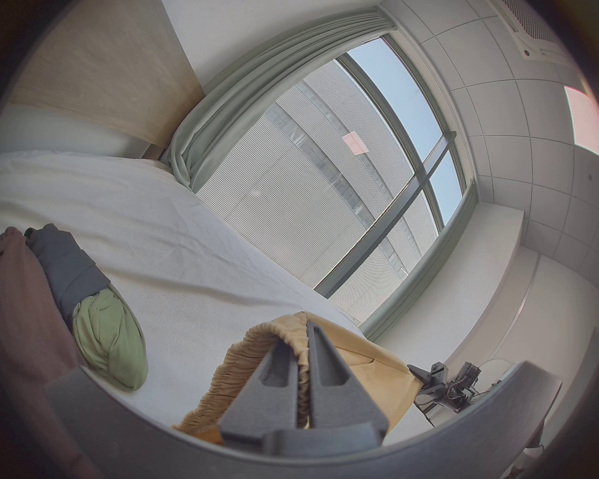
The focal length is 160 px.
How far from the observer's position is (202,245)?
20.52 inches

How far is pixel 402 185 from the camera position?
1.443 metres

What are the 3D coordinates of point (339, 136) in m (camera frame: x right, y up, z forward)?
(0.319, 0.815, 1.125)

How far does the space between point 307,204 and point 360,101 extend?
1.034 metres

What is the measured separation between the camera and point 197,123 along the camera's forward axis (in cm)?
65.5

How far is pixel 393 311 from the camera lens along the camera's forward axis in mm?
1591

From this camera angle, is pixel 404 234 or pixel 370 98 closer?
pixel 370 98

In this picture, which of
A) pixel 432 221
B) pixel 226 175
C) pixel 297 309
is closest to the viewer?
pixel 297 309

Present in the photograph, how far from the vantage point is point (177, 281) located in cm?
30.6

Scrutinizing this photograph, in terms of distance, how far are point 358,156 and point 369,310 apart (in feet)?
5.160

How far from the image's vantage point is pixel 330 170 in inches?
47.01

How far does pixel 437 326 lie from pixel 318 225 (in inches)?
68.03

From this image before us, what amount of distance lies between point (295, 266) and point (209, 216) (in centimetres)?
79.9

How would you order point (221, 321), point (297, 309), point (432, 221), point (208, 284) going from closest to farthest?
point (221, 321) → point (208, 284) → point (297, 309) → point (432, 221)

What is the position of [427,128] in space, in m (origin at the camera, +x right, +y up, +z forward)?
(1.485, 1.285, 1.329)

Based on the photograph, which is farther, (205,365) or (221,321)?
(221,321)

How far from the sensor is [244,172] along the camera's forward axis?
1.027m

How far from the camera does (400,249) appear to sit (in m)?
1.531

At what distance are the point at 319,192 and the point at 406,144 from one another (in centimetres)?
106.5

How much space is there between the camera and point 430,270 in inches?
62.90

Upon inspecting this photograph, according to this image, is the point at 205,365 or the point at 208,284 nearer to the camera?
the point at 205,365

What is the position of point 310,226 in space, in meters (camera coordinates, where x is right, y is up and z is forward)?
(0.091, 0.107, 1.286)

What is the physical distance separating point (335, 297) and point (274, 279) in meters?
0.839
